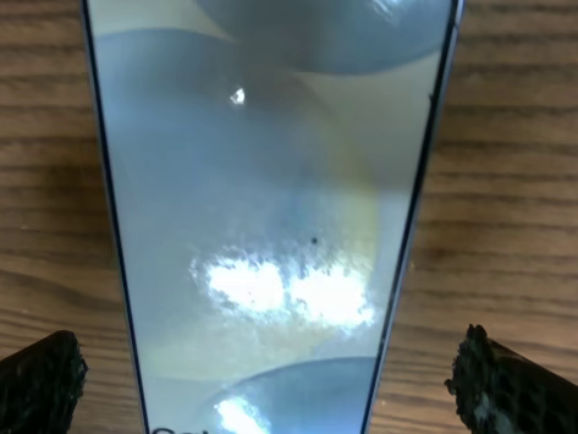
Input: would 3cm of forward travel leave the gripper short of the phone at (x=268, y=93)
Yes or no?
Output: no
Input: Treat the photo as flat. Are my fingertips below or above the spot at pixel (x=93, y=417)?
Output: above
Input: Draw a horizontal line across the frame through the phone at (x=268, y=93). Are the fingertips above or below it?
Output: below
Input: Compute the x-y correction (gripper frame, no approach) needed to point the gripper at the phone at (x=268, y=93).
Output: 0.1cm to the left and 5.8cm up
